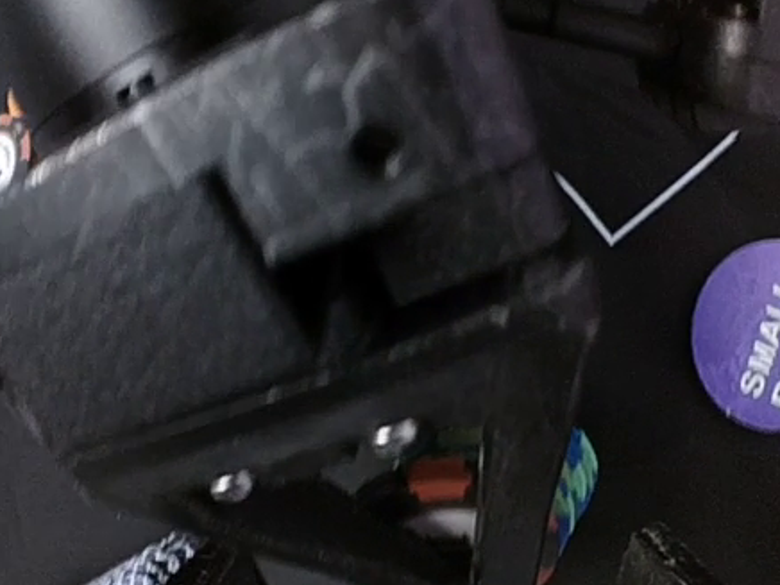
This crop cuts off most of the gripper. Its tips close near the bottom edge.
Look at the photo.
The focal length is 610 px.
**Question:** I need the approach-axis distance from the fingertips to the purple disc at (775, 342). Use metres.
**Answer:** 0.046 metres more.

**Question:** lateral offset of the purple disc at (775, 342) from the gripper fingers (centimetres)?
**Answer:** Maybe 8.2 centimetres right.

